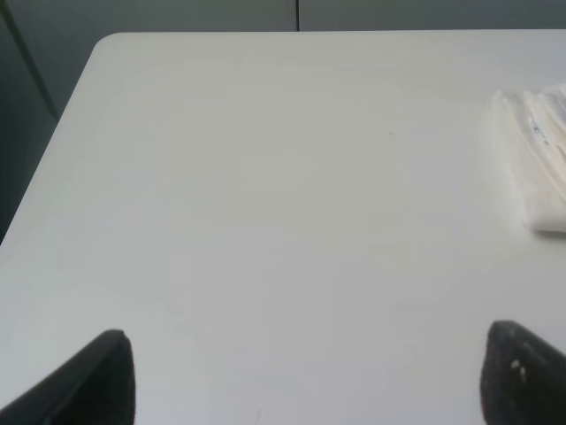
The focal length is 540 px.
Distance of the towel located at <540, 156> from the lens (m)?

0.479 metres

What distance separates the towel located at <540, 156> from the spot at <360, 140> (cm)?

16.1 centimetres

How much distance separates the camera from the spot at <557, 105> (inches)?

19.9 inches

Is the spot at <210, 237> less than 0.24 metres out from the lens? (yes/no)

No

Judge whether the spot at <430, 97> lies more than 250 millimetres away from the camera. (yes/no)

Yes

